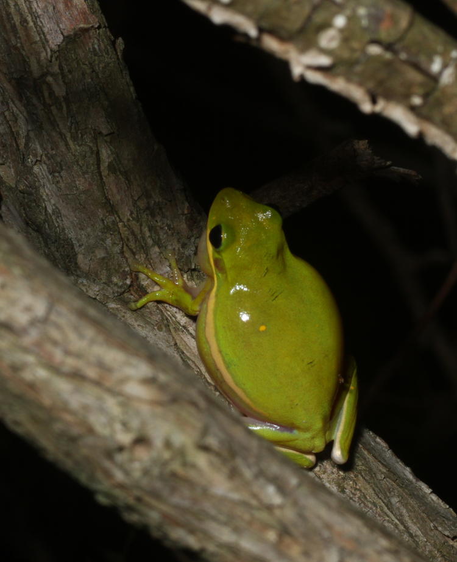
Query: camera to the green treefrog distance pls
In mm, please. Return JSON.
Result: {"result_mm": 166}
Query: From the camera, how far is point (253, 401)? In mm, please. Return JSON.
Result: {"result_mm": 166}
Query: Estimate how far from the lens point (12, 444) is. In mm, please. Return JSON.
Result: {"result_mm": 183}
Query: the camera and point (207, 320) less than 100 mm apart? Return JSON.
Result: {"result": false}
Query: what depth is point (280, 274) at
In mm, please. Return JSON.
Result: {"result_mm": 170}
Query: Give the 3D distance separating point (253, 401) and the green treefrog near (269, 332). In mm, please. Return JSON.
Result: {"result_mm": 13}
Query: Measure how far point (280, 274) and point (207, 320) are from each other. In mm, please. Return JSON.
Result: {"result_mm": 16}
